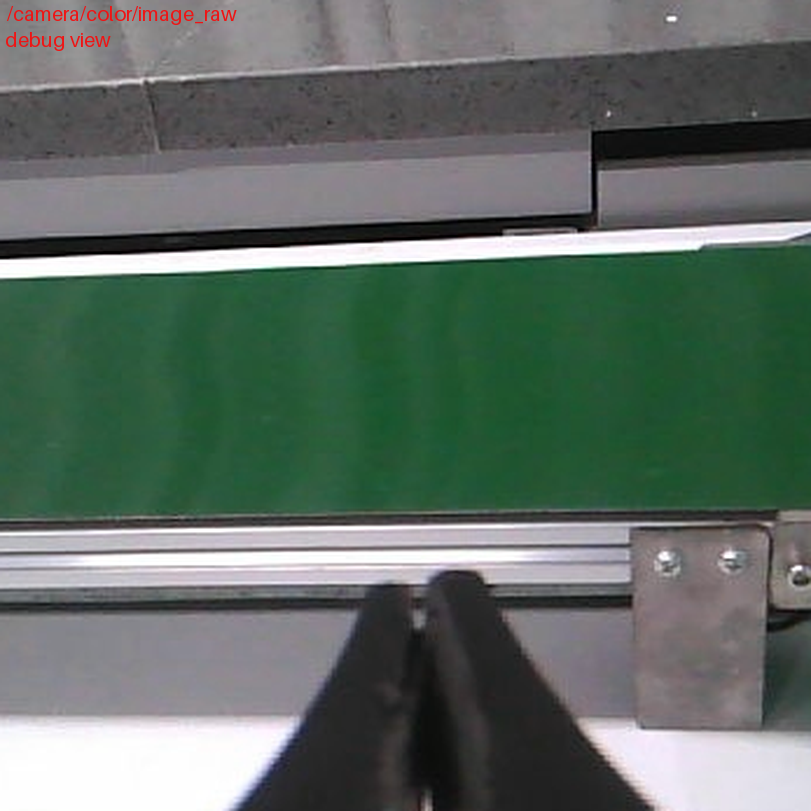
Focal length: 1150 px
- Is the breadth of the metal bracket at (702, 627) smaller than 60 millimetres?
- yes
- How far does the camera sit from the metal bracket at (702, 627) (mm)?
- 302 millimetres
